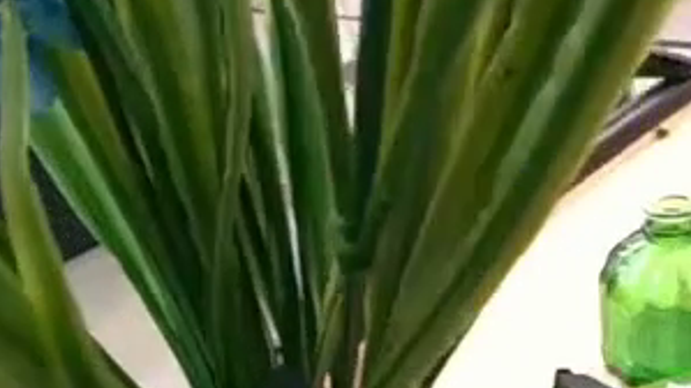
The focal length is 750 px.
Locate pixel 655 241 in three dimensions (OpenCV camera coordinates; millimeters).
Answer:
(131, 20, 310)

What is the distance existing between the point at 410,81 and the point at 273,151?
0.069ft

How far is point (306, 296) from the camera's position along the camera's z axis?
98mm

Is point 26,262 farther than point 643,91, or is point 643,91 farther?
point 643,91

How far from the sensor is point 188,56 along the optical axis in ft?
0.30

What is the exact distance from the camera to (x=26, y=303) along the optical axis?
9.8 centimetres

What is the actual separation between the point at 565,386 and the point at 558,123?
0.04 metres

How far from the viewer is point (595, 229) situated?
1.472 feet

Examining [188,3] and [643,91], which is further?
[643,91]

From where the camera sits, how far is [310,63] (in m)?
0.09

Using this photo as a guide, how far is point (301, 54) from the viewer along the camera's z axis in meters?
0.09

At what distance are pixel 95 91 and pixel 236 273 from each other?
0.03m

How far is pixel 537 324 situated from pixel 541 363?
0.106 ft

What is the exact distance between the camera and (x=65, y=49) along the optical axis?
0.309 ft

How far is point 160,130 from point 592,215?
0.41 metres

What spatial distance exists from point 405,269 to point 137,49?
4.1 cm

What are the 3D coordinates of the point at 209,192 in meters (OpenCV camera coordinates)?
(-0.017, 0.000, 0.096)

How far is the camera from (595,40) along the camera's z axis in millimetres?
76

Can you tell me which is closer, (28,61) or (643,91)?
(28,61)

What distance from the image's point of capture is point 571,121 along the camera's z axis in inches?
3.15

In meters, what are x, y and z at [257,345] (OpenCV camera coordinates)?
(-0.012, 0.021, 0.100)
